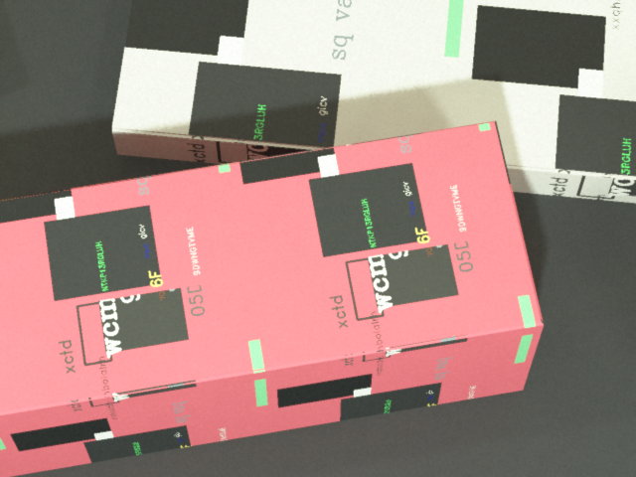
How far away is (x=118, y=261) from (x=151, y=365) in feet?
0.122

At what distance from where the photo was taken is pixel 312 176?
63.5 cm

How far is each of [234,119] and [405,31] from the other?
0.237 feet

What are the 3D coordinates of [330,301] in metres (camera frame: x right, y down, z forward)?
(0.004, 0.020, 0.618)

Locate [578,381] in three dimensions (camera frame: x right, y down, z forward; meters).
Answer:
(0.092, 0.050, 0.681)

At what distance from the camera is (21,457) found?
649 millimetres

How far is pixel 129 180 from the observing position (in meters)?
0.634

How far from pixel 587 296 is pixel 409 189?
0.097m

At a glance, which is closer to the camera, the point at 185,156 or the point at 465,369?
the point at 465,369

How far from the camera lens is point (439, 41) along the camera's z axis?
709mm

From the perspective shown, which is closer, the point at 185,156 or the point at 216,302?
the point at 216,302

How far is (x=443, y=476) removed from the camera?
2.192ft

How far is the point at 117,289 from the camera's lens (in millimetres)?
620

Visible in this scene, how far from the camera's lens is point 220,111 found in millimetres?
698

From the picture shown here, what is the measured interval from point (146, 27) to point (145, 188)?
0.099 m

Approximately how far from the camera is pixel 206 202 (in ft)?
2.072

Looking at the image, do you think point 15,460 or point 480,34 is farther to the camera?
point 480,34

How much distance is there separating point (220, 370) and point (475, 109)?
0.153 m

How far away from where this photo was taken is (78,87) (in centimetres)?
72.5

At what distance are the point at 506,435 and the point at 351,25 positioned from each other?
161mm

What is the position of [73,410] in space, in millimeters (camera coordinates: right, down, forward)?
(-78, 55, 613)
